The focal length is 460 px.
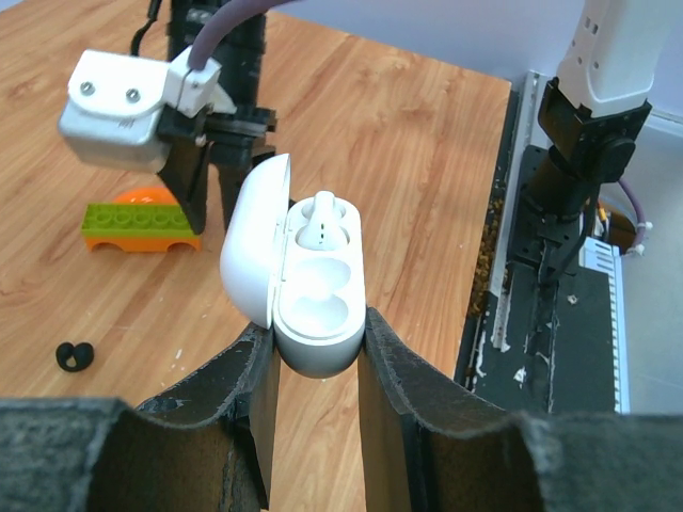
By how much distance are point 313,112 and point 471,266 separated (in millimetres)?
280

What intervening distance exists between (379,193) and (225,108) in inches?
11.28

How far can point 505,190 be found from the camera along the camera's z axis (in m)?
0.554

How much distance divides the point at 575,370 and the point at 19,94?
656mm

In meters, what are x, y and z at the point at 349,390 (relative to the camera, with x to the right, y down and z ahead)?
(0.006, 0.106, 0.361)

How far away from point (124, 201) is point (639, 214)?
553 millimetres

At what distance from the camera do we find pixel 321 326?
11.3 cm

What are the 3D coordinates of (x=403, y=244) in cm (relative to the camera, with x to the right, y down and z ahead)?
(6.2, -1.1, 46.6)

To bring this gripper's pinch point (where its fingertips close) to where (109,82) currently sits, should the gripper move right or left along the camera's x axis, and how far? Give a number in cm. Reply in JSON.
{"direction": "left", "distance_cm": 9.2}

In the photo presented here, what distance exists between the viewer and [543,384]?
15.29 inches

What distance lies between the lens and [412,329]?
1.329 feet

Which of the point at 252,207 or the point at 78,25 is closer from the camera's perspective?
the point at 252,207

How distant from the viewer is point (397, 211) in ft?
1.622

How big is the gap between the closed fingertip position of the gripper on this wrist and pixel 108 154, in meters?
0.127

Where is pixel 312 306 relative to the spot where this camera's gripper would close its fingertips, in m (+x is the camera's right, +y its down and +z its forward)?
(-0.001, -0.006, -0.031)

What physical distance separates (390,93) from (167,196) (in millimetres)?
350

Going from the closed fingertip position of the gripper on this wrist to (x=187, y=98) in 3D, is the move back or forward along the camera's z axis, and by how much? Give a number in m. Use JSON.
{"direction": "forward", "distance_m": 0.033}

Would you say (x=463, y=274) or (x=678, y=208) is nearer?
(x=463, y=274)

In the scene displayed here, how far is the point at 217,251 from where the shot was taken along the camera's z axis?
1.394 ft

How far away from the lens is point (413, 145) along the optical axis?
57.2 cm

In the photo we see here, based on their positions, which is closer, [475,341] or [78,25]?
[475,341]

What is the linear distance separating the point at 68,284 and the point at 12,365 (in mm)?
77

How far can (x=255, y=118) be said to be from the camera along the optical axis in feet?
0.833

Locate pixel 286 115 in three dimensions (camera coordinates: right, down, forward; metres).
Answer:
(-0.069, -0.174, 0.571)

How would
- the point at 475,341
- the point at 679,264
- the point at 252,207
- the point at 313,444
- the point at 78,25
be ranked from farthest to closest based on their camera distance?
the point at 78,25
the point at 679,264
the point at 475,341
the point at 313,444
the point at 252,207

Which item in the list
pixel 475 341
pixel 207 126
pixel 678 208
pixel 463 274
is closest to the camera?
pixel 207 126

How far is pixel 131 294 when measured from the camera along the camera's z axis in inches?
15.08
